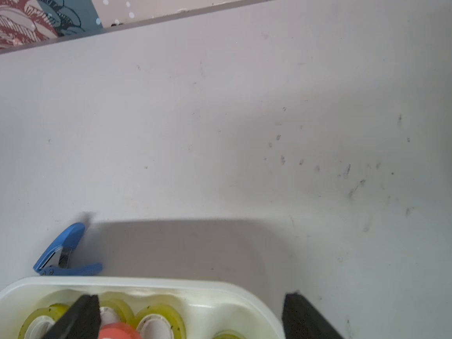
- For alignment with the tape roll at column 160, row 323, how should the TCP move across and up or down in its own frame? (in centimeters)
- 2.6 centimeters to the left, 14.5 centimeters down.
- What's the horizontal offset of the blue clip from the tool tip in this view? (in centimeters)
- 12.7 centimeters to the left.
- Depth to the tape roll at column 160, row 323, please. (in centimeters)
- About 23.9 centimeters.
